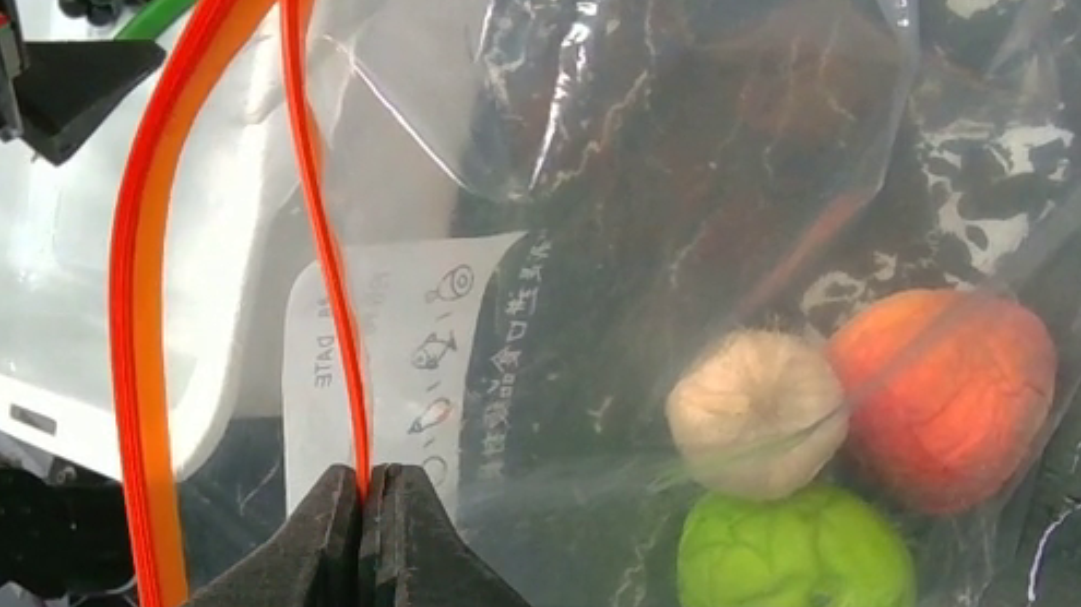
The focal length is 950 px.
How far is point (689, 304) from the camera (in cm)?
36.4
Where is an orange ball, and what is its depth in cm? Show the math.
Pixel: (940, 354)
Endpoints: (927, 290), (976, 506)
Size in pixels = √((976 - 927)² + (506 - 290)²) = 221 px
True size ≈ 6.2 cm
Depth = focal length × true size / size in pixels = 950 × 6.2 / 221 = 26.7 cm
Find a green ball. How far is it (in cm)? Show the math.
Pixel: (800, 555)
Endpoints: (680, 547), (909, 553)
Size in pixels = √((909 - 680)² + (553 - 547)²) = 229 px
True size ≈ 6.3 cm
Depth = focal length × true size / size in pixels = 950 × 6.3 / 229 = 26.1 cm
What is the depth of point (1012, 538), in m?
0.293
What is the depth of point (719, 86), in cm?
36.3
